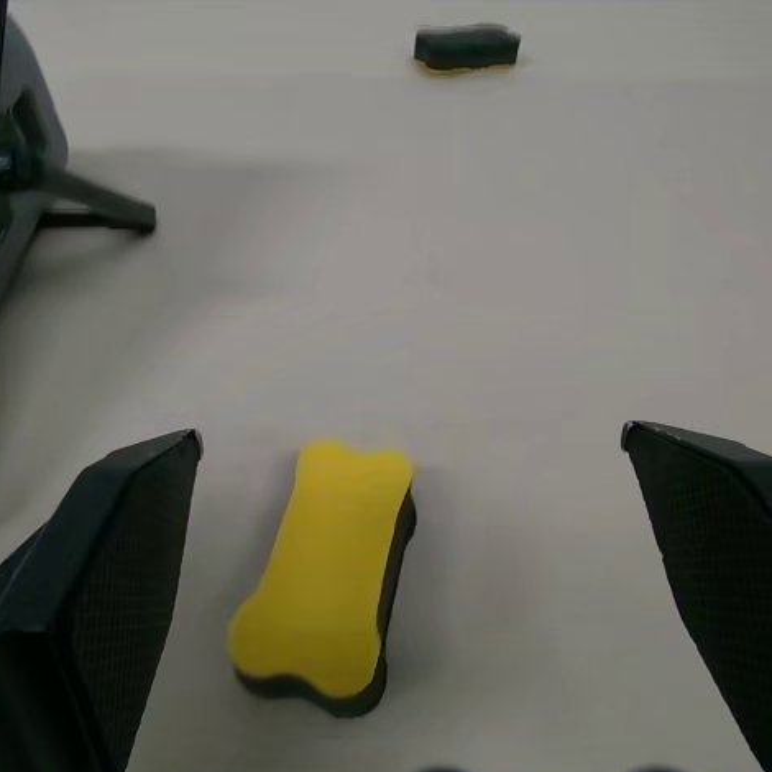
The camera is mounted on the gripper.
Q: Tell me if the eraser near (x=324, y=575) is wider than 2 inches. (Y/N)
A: N
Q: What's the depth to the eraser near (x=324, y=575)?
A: 6.0 inches
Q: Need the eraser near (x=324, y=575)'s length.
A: 2.4 inches
